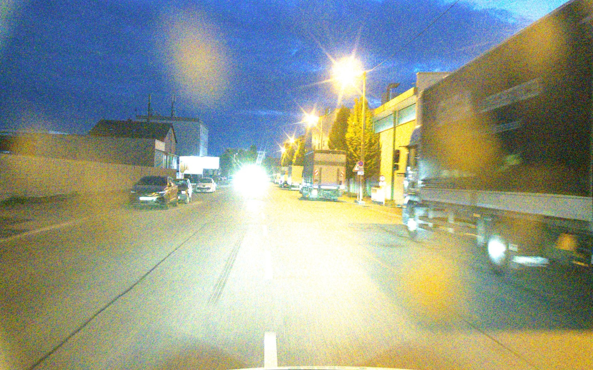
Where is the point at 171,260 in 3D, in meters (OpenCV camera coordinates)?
(-2.46, 1.42, 9.49)

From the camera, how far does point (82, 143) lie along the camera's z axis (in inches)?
2548

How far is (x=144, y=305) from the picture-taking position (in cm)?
613

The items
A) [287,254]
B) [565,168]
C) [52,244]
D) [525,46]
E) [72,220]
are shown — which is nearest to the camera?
[565,168]

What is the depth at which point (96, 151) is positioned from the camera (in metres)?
64.8

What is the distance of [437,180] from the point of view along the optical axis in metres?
11.4

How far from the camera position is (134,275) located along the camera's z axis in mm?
7962

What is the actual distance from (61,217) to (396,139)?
28.1 meters

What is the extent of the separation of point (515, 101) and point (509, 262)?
252 cm

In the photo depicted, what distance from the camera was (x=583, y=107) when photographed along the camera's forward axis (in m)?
6.09

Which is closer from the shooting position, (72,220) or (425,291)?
(425,291)

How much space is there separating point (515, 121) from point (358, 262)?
367cm

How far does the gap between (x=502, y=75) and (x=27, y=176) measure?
21.8 m

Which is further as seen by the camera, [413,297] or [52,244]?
[52,244]

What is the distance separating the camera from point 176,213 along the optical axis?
68.8 feet

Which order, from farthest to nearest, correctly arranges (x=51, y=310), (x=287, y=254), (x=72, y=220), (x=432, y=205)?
(x=72, y=220) → (x=432, y=205) → (x=287, y=254) → (x=51, y=310)

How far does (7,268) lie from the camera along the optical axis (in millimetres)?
8625

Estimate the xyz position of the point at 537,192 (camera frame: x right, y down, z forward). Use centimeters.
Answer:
(346, 14, 730)

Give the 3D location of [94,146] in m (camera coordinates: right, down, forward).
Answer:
(-26.94, -4.35, 64.77)

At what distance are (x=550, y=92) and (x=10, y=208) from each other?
1939 centimetres

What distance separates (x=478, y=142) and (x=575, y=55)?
315 centimetres

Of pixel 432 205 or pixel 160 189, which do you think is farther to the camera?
pixel 160 189

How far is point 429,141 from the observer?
12440mm
